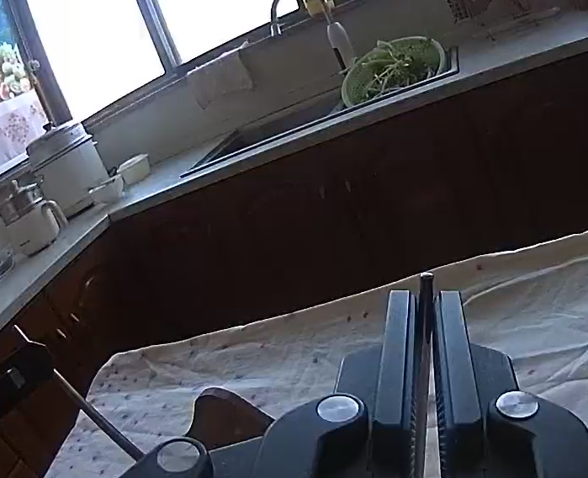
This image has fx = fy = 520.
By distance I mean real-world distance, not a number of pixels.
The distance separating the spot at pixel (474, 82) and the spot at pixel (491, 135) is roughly 0.128 metres.
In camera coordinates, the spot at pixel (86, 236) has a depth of 1.409 metres.
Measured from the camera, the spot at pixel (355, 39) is 1.563 metres away.
